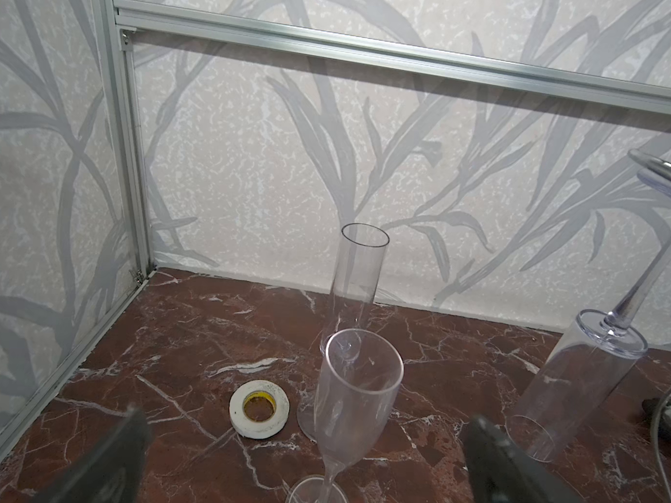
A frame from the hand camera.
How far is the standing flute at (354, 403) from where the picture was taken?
The camera is 8.3 in from the standing flute at (354, 403).
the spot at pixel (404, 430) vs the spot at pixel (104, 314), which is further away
The spot at pixel (104, 314) is deeper.
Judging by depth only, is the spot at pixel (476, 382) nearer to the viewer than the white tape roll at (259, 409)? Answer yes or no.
no
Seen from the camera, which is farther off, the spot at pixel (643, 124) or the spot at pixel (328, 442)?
Looks like the spot at pixel (643, 124).
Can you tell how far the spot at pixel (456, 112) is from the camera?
Estimated at 20.8 in.
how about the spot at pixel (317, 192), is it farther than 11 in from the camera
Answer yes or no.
yes
